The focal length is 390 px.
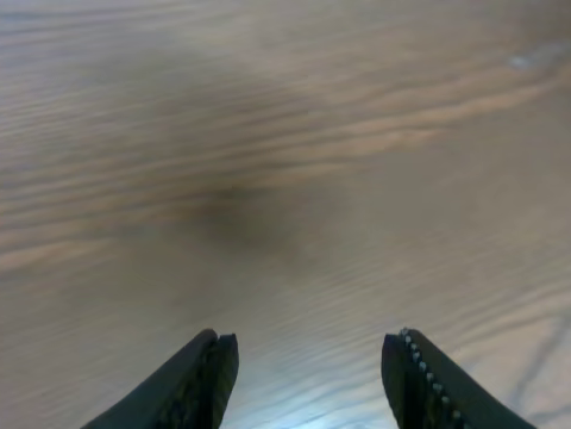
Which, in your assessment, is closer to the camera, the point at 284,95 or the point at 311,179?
the point at 311,179

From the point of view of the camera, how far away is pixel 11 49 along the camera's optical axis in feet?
1.093

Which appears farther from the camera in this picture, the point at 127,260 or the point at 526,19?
the point at 526,19

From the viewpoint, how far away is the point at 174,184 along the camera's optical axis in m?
0.306

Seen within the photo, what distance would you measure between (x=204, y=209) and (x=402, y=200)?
15.9 centimetres

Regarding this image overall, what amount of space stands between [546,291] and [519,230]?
0.173 feet

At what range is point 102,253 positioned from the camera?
28.7 cm

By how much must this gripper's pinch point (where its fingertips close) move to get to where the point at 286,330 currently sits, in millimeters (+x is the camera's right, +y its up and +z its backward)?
(-5, -49, -182)

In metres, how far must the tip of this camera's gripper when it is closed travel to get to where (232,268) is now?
0.199

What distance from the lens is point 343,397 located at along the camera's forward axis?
0.266m

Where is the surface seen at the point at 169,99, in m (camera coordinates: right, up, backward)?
(-0.096, 0.096, -0.328)

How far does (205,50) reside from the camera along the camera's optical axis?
345 millimetres

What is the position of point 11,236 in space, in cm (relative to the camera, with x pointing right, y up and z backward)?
(-19.5, -1.6, -28.7)

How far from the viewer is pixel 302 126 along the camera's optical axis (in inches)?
12.91

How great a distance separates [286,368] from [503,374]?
0.163 meters

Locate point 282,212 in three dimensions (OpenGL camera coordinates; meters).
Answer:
(-0.002, 0.001, -0.304)

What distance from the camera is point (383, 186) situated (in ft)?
1.037

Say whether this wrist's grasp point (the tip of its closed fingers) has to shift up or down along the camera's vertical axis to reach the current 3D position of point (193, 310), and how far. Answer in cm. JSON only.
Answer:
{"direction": "down", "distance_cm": 3.4}

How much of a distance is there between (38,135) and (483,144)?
1.213 feet

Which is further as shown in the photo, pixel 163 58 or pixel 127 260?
pixel 163 58

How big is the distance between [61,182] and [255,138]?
0.150 meters

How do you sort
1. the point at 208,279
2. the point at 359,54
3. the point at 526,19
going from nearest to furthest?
the point at 208,279 → the point at 359,54 → the point at 526,19

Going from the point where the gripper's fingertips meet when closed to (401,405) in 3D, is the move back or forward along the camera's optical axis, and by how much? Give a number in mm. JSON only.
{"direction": "back", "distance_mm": 27}

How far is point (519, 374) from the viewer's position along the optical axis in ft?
0.907

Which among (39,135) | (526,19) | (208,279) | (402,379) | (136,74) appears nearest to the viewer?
(402,379)

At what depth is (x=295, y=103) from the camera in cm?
33.4

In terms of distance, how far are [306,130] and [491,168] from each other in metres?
0.166
